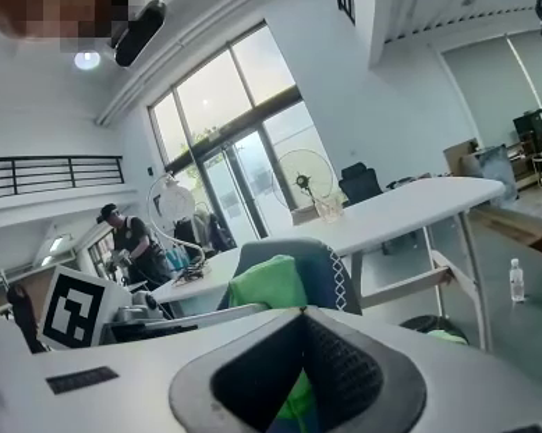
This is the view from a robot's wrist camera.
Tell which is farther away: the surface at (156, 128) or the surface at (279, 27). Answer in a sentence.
Ranking the surface at (156, 128) and the surface at (279, 27) by depth, the farther comes out as the surface at (156, 128).

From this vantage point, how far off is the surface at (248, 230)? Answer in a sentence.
From the lens, the surface at (248, 230) is about 4.16m away.

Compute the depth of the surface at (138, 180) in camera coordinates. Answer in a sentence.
Relative to the camera, the surface at (138, 180) sits at a depth of 4.63m.

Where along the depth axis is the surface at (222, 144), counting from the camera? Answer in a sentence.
As far as I can tell, the surface at (222, 144) is 4.03m from the camera.

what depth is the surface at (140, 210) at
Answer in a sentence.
Along the camera's viewing axis, the surface at (140, 210) is 4.76m out.

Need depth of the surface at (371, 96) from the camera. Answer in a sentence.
As far as I can tell, the surface at (371, 96) is 2.69m from the camera.

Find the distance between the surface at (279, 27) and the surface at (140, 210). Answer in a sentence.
The vector from the surface at (279, 27) to the surface at (140, 210) has a length of 4.91m.

